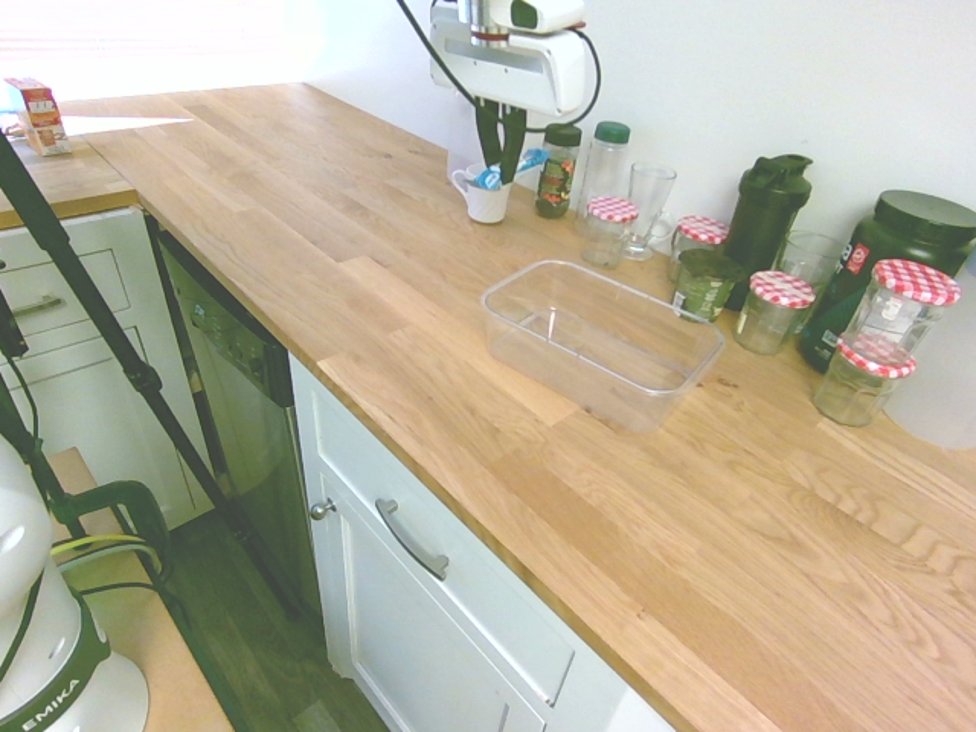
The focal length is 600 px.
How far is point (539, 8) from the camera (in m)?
0.571
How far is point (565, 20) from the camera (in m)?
0.580
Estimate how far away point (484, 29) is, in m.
0.619
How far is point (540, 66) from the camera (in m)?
0.614
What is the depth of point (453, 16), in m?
0.658
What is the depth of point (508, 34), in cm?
61.8
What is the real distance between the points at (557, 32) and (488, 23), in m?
0.072
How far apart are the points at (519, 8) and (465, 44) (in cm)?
10.5
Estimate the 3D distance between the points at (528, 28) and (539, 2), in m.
0.024
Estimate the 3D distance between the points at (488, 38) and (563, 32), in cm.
7.9
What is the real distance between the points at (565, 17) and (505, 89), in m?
0.100
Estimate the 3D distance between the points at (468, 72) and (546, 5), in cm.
13.1
